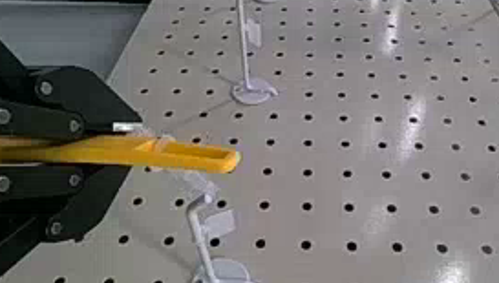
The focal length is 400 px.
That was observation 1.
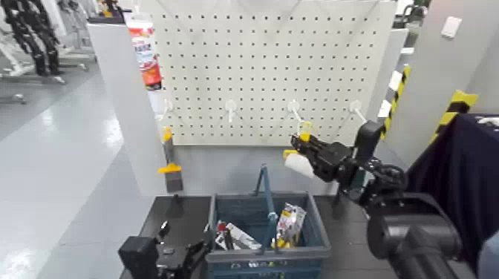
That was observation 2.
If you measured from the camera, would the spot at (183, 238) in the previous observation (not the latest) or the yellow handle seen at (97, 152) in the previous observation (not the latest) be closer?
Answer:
yellow handle seen at (97, 152) in the previous observation (not the latest)
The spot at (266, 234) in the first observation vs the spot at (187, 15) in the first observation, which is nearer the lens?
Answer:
spot at (266, 234) in the first observation
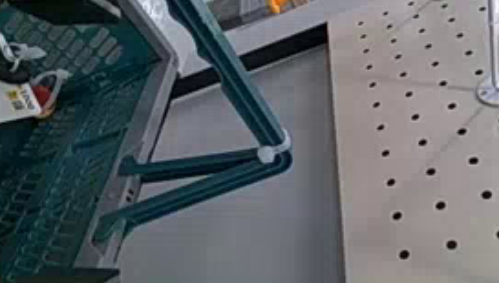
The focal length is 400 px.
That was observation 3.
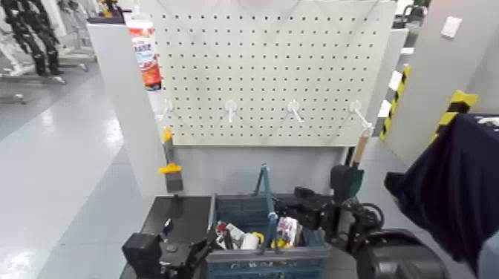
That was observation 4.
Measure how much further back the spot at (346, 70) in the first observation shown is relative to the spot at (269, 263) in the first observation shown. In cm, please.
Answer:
12.3
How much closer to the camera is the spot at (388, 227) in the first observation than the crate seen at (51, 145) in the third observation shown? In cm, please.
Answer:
9.5
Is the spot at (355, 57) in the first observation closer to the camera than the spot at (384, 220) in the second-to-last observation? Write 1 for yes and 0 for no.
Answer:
0
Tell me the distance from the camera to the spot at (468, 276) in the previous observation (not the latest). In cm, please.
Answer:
20.5
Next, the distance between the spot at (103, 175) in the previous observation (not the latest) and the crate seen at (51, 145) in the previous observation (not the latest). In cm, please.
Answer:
9.6
